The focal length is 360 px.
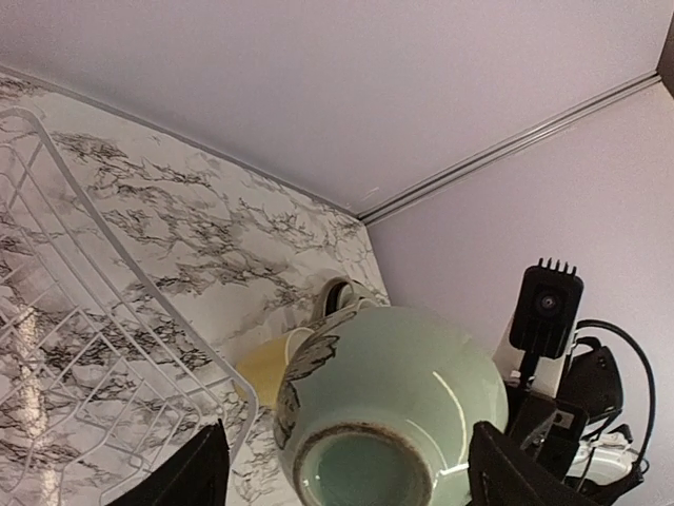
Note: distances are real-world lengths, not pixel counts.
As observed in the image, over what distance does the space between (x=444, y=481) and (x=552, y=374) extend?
5.06 inches

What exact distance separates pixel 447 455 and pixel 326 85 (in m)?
0.53

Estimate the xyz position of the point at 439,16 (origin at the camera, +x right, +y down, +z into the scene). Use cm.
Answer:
(13.7, -34.7, 41.3)

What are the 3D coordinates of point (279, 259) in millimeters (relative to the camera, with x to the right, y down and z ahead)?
(-106, 0, 578)

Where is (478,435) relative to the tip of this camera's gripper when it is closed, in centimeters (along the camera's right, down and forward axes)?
(3.6, -0.5, -0.8)

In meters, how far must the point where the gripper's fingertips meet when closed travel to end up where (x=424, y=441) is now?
0.02

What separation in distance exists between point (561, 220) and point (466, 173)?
10.78 inches

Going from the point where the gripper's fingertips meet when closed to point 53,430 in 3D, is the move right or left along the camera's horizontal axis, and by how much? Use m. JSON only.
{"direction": "left", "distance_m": 0.240}

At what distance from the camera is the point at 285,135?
588 millimetres

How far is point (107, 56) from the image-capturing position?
12.55 inches

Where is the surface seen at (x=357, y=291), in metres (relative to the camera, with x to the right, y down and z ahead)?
(0.025, 0.058, 0.655)

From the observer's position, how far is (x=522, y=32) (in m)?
0.46

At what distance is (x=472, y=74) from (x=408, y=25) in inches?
7.44

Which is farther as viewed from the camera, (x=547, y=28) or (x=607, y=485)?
(x=547, y=28)

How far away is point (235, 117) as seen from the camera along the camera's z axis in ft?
1.67

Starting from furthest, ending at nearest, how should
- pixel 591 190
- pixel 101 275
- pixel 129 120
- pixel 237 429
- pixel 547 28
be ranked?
pixel 591 190 > pixel 547 28 > pixel 129 120 > pixel 237 429 > pixel 101 275

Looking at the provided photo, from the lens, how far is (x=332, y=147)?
0.66m

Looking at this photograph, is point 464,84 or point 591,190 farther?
point 591,190

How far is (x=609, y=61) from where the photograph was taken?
0.55 m

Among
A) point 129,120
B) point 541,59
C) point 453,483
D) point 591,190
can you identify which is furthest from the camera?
point 591,190

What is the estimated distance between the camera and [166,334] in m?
0.34

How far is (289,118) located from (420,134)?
29.3cm

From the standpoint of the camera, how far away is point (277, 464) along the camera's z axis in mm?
388

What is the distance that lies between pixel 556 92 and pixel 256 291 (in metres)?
0.75

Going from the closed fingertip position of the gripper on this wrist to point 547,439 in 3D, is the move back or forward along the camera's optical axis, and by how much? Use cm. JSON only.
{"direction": "forward", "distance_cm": 8.6}

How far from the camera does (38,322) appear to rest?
0.748 feet

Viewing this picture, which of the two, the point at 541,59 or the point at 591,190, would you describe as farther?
the point at 591,190
